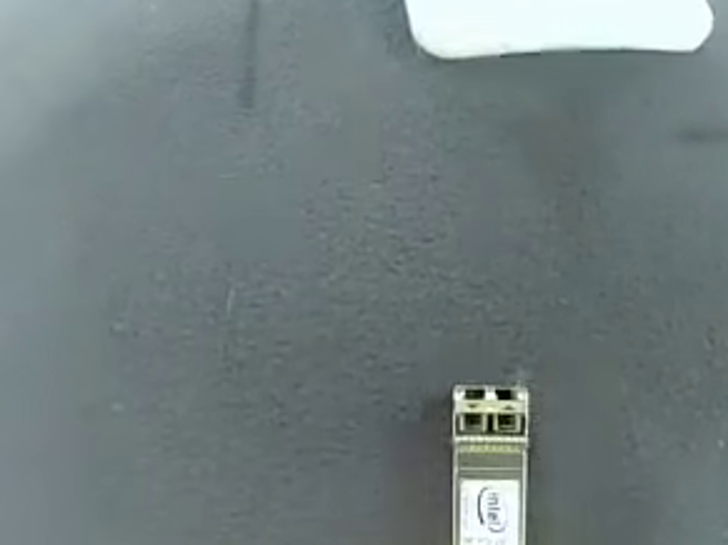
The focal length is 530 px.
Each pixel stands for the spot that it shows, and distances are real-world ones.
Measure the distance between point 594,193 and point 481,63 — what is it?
42mm

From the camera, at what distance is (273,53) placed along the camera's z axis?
0.421ft

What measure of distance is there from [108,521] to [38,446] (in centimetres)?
2.8

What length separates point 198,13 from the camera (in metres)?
0.136

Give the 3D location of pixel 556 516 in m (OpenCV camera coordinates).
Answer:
(0.039, 0.050, 0.094)

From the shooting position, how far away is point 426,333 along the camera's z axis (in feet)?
0.349

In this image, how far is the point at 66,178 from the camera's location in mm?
129

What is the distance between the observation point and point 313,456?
0.103 m

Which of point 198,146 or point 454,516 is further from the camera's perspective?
point 198,146

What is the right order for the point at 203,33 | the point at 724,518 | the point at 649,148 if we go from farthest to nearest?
the point at 203,33
the point at 649,148
the point at 724,518

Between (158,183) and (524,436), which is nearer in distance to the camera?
(524,436)

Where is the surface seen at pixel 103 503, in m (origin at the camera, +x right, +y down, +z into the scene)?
(-0.065, 0.050, 0.107)

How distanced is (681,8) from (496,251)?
0.094 metres

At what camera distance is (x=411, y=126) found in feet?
0.387

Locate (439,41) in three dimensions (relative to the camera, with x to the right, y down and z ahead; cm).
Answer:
(1.5, -5.7, 11.8)

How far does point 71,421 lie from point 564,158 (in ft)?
0.431

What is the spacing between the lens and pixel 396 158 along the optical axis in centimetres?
11.6

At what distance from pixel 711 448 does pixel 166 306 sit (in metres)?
0.127

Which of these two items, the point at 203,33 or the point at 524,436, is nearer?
the point at 524,436

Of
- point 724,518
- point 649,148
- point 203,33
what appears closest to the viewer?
point 724,518

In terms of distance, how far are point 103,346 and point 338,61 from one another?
0.087m

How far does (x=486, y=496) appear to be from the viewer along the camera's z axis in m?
0.092

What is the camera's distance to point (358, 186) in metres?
0.116
